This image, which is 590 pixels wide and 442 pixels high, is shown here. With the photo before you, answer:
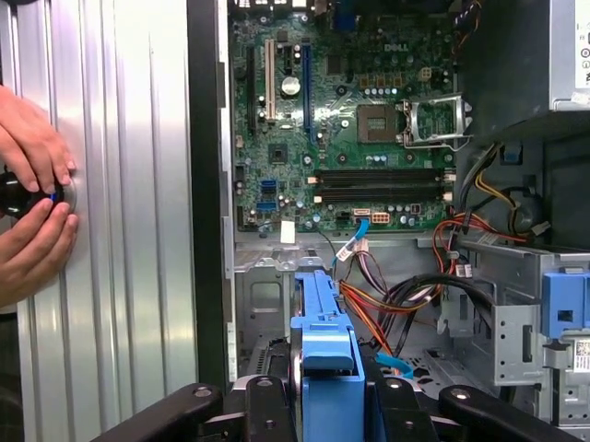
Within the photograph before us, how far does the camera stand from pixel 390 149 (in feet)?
1.32

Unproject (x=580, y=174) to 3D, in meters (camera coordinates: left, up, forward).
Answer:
(-0.285, 0.051, 0.359)

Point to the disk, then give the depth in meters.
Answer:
(327, 354), 0.122 meters

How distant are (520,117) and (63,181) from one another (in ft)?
1.50

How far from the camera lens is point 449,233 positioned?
1.347 ft

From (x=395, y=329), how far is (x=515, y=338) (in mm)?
168

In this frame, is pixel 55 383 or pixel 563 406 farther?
pixel 55 383

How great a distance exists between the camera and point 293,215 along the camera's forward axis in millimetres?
406

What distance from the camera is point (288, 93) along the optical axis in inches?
15.51

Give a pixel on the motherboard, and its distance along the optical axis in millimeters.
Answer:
[341, 138], 403 millimeters

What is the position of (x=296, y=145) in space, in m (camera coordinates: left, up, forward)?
(-0.002, 0.089, 0.403)

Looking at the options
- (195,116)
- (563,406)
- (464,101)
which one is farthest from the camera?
(464,101)

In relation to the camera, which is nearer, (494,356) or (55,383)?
(494,356)

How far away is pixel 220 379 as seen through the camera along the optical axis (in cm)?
25.6

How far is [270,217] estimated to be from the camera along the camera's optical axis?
1.330 feet

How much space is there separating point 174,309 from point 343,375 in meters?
0.35

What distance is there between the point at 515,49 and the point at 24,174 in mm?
473

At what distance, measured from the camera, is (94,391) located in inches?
17.05

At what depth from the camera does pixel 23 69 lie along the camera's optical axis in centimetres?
41.5
